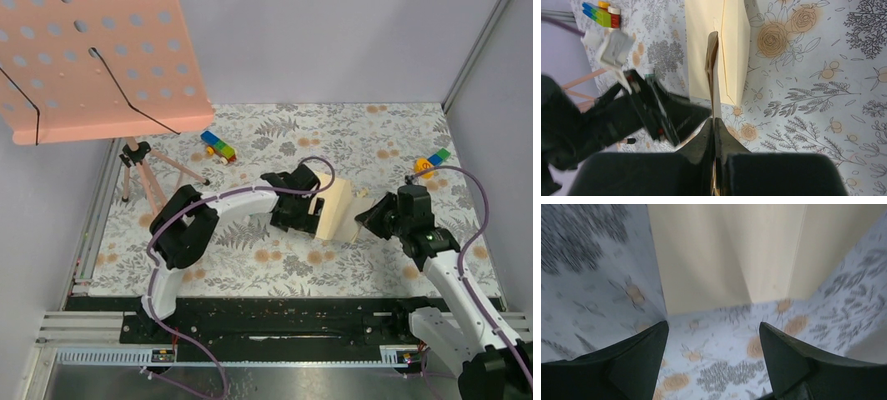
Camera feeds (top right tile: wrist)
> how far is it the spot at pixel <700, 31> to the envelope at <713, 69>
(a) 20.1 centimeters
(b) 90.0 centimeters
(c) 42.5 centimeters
(a) 20.1 centimeters
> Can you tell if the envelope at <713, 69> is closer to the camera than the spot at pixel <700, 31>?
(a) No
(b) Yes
(b) Yes
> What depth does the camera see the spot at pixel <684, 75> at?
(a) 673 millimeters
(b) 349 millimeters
(b) 349 millimeters
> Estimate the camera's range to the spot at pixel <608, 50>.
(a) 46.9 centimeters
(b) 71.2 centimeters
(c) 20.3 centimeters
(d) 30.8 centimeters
(c) 20.3 centimeters
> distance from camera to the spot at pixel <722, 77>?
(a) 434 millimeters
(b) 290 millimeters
(b) 290 millimeters
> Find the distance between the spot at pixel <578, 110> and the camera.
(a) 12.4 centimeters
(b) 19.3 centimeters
(b) 19.3 centimeters
